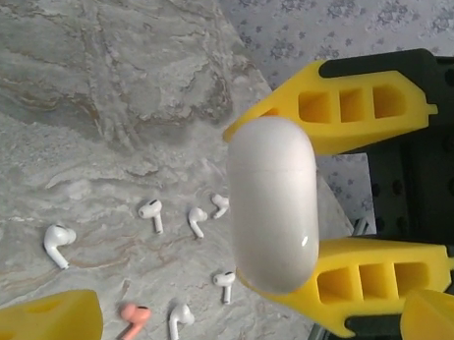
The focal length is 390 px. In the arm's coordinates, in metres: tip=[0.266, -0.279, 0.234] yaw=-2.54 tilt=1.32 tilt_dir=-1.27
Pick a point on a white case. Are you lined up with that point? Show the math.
White case: pixel (270, 203)
Where the gripper would land if lowered straight down: (246, 309)
Offset right in the image ~ -0.010 m, after correcting for the viewing angle (in raw pixels, the point is right of the landing spot)
Offset up in the image ~ 0.017 m
Image right, in the arm's axes = (cos(yaw), sin(yaw)) = (cos(-2.54), sin(-2.54)) = (-0.824, -0.566)
Image up, in the arm's axes = (-sin(yaw), cos(yaw)) = (0.566, -0.824)
Move = offset right * image right + offset up * image up = -0.010 * (-0.824, -0.566) + 0.017 * (0.566, -0.824) = (0.018, -0.008) m
Target = tip + move = (0.266, -0.279) + (0.018, -0.008) = (0.284, -0.287) m
Length of the move = sqrt(0.018**2 + (-0.008)**2) = 0.01970 m
Lined up (within 0.02 m)? 0.01970 < 0.02, so yes
